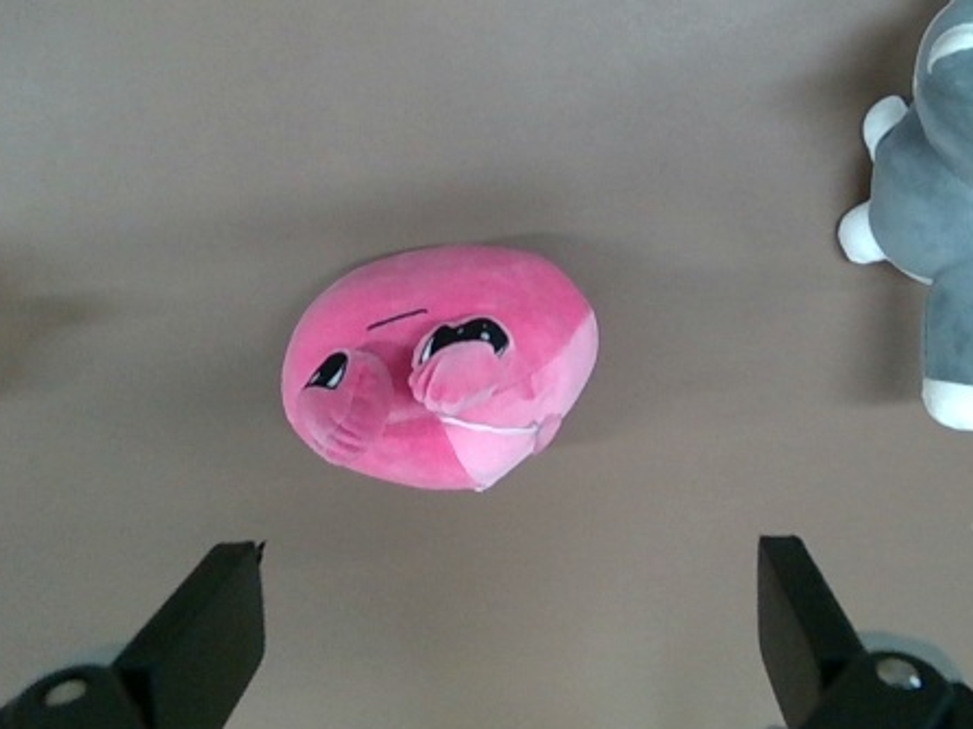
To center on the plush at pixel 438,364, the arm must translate left.
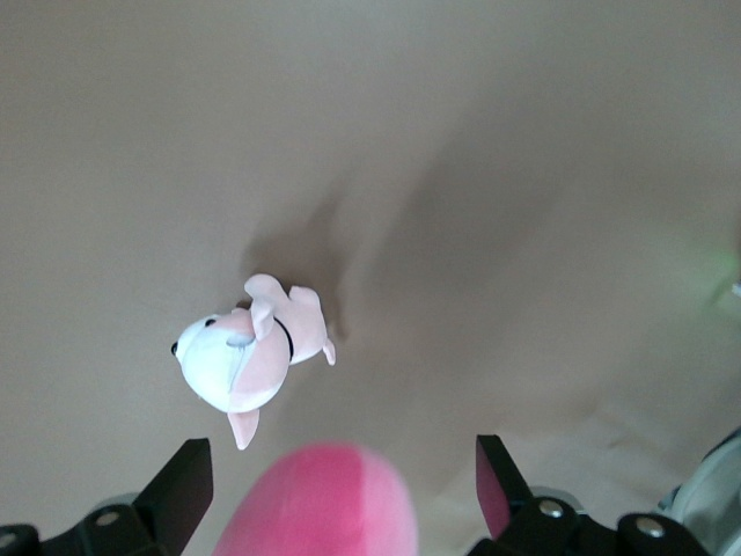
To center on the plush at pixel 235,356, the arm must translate left.
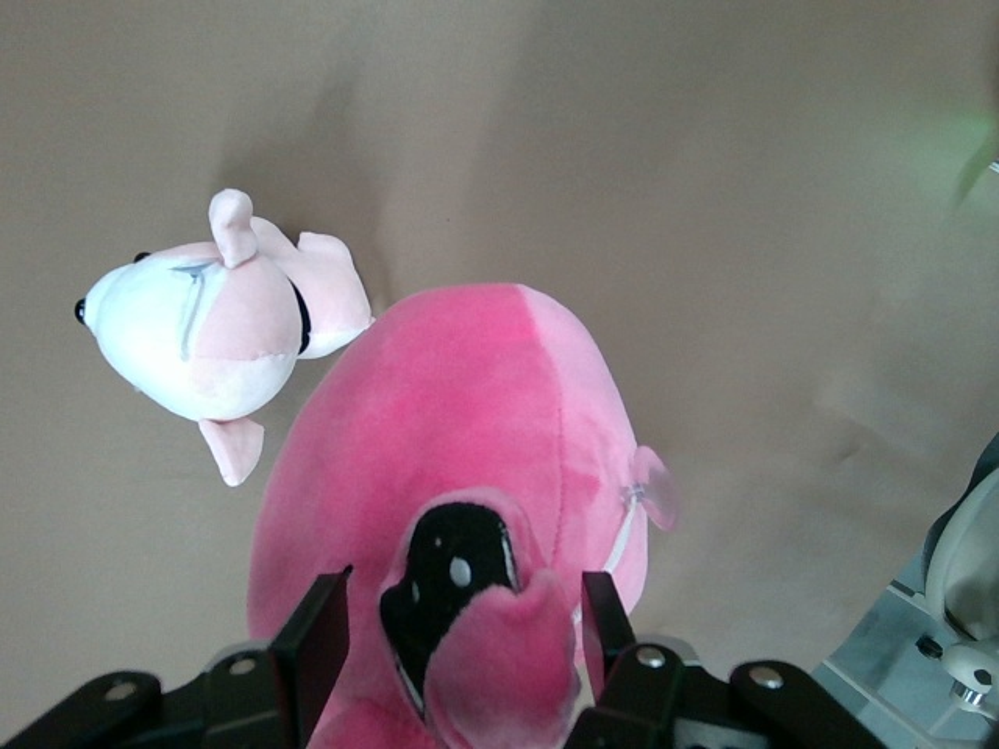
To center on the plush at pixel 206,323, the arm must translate left.
